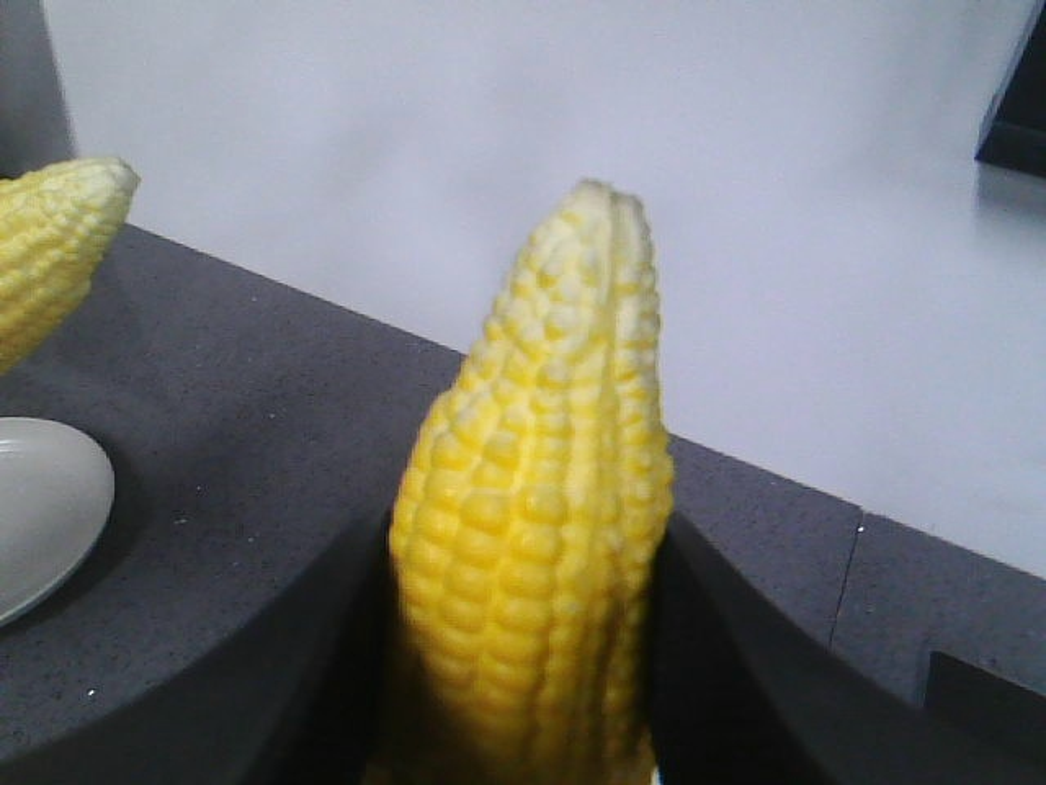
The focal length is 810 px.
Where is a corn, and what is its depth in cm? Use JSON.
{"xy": [535, 497], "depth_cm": 9.1}
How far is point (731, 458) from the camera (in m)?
0.67
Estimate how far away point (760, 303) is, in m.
0.58
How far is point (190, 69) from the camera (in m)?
0.72
